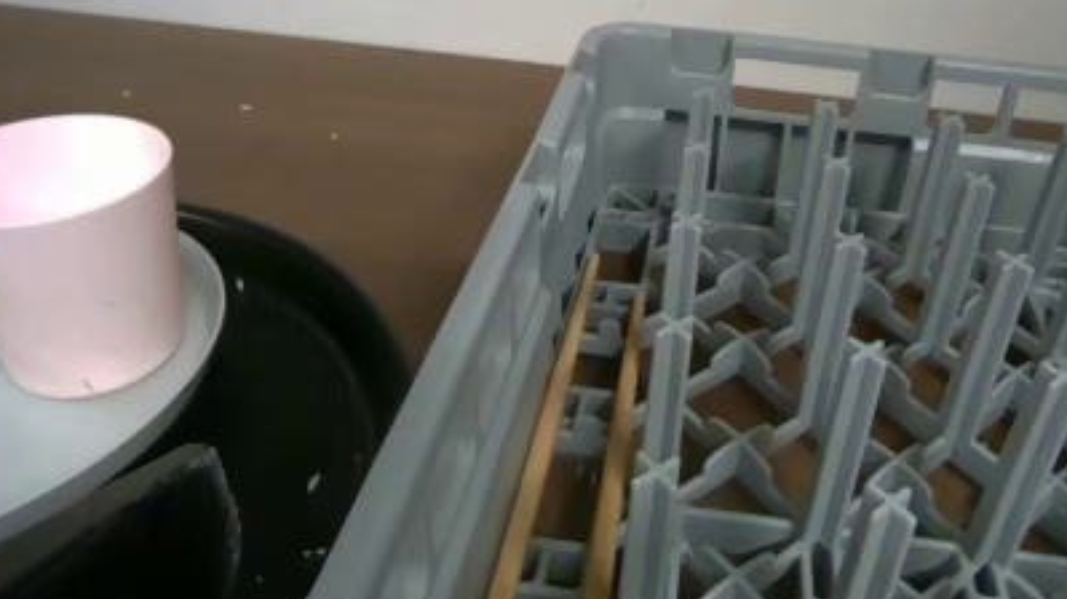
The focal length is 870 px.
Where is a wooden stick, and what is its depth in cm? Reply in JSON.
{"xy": [504, 584], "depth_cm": 24.8}
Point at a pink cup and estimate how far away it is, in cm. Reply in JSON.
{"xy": [41, 196], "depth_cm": 32.0}
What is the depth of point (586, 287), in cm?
37.1
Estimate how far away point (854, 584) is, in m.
0.202
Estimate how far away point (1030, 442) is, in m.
0.247
